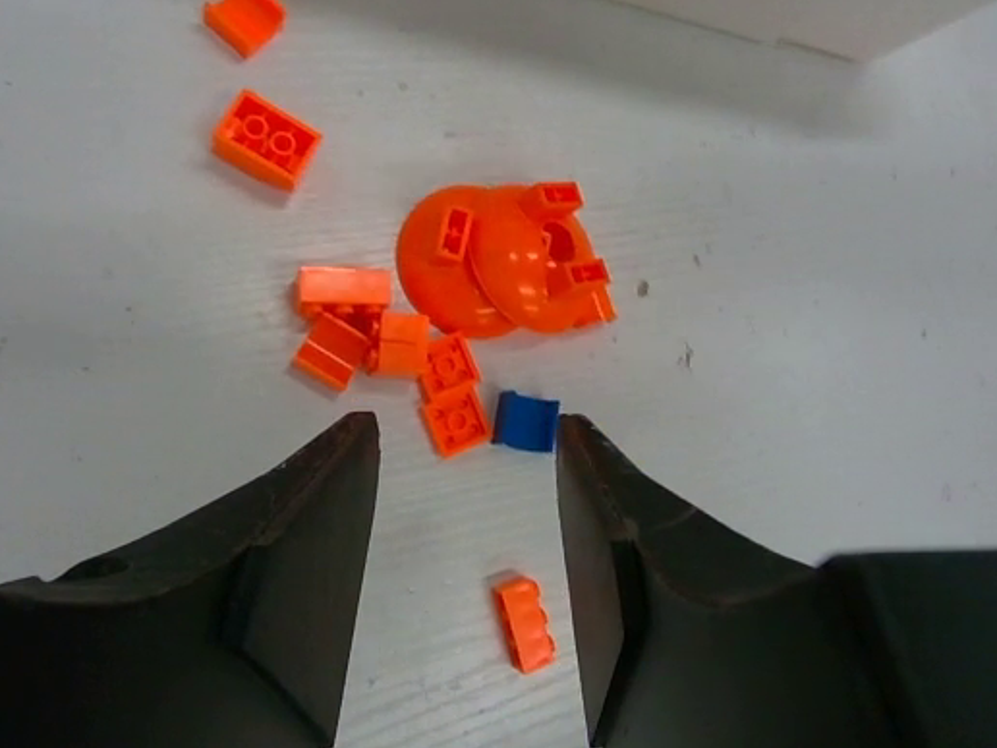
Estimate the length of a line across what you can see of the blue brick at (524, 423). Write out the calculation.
Physical span ≈ 1.5 cm
Edges: (521, 449), (529, 397)
Apparent span = √((529 - 521)² + (449 - 397)²) = 53 px
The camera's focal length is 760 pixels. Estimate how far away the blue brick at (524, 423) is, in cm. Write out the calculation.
Depth = focal length · physical span / apparent span = 760 · 1.5 / 53 = 21.5 cm
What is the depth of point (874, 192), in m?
0.291
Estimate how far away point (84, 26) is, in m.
0.198
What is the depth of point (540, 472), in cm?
22.4
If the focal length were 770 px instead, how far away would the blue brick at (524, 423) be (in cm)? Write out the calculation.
Depth = focal length · physical span / apparent span = 770 · 1.5 / 53 = 21.8 cm
